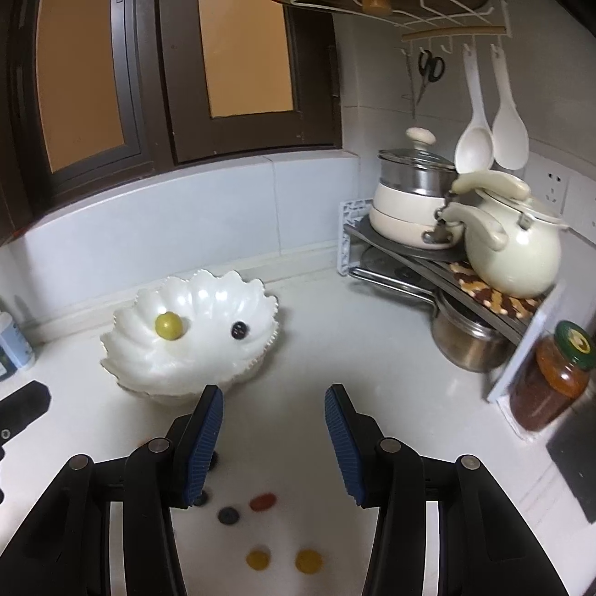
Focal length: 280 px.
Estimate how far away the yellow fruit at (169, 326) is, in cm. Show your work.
True size: about 4.8 cm
Edge pixels: (169, 311), (169, 340)
Apparent size = 340 - 311 = 29 px
Depth = focal length * true size / apparent size = 280 * 4.8 / 29 = 46.3 cm
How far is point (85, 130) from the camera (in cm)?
41.3
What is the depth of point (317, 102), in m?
0.461
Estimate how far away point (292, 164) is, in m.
0.473
